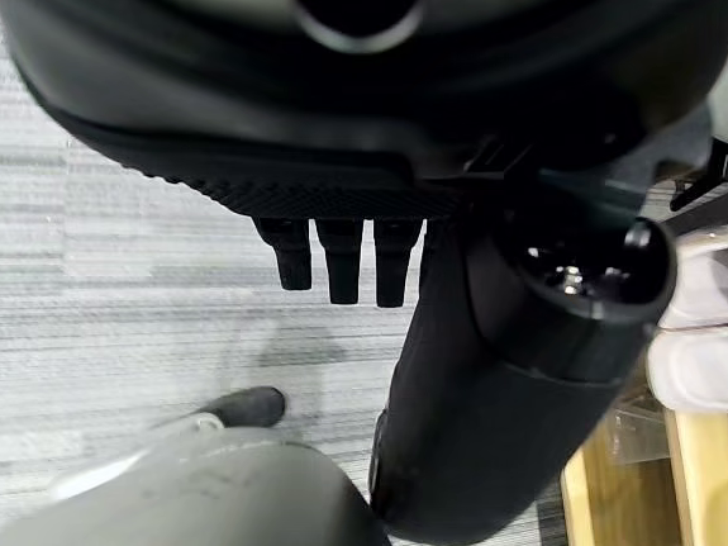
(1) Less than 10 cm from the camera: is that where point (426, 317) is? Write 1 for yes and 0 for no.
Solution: 1
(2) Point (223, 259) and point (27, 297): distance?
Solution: 23.7 cm
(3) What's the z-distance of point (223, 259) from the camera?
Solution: 55.5 cm
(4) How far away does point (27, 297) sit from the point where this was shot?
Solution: 50.1 cm
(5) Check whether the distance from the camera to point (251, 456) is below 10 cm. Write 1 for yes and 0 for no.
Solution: 0
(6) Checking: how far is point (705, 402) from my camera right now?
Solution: 32.6 cm
